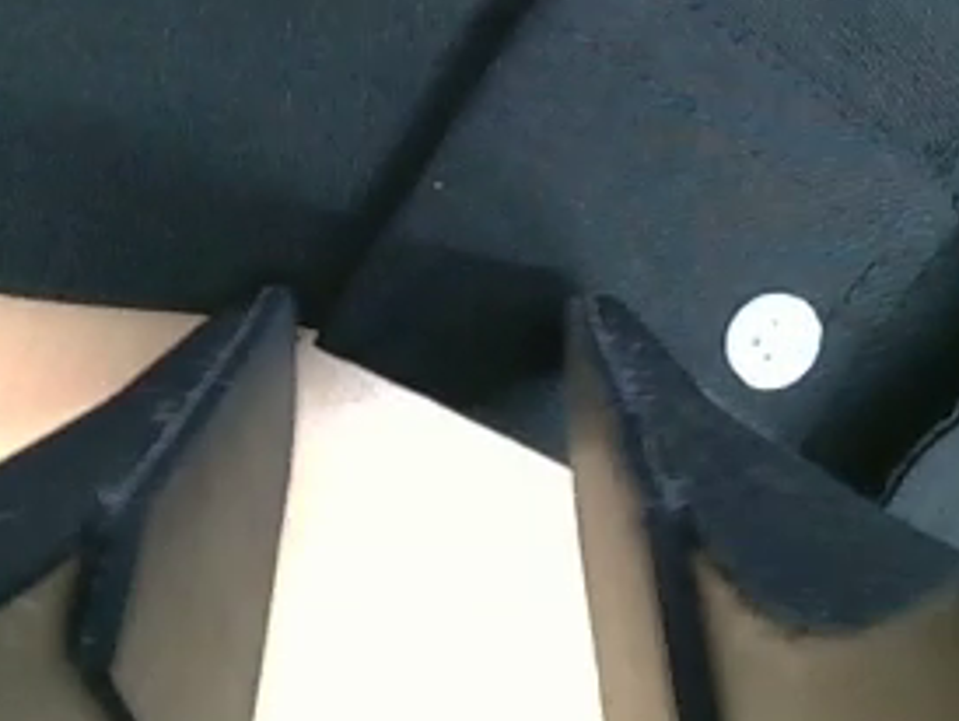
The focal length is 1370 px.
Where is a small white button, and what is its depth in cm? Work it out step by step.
Location: (771, 341)
Opposite edges: (773, 295), (773, 390)
Apparent span = 390 - 295 = 95 px
Actual span ≈ 1.2 cm
Depth = focal length · actual span / apparent span = 1370 · 1.2 / 95 = 17.3 cm
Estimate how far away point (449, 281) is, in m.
0.15
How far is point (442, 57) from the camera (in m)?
0.15
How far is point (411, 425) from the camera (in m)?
0.16
